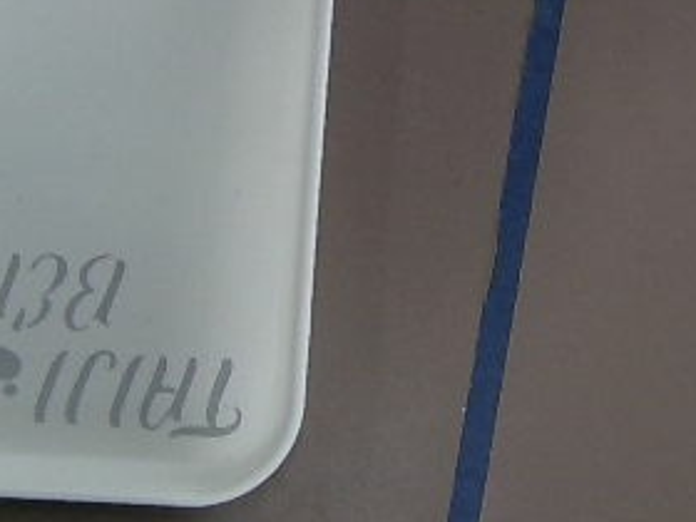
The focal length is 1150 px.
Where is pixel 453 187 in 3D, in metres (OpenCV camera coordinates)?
(0.033, -0.023, 0.362)

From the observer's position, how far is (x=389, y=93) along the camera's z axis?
0.358 m

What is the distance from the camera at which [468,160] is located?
361mm

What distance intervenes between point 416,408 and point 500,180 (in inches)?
3.05

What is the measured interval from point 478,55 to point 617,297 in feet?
0.294

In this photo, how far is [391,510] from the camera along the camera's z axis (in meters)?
0.378

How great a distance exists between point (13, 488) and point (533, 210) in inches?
7.15

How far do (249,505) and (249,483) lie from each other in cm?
1.4

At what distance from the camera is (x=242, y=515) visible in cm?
37.7

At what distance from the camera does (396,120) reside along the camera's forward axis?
35.9cm

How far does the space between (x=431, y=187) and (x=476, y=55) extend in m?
0.044

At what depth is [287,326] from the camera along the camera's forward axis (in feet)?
1.203

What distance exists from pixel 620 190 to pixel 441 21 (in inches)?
3.11

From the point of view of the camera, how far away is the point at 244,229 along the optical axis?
36.2 centimetres

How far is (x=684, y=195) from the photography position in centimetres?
36.4

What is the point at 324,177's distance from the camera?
362mm

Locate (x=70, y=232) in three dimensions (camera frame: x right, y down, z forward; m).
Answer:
(-0.085, -0.009, 0.363)

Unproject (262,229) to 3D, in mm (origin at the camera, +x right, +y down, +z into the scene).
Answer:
(-27, -10, 362)
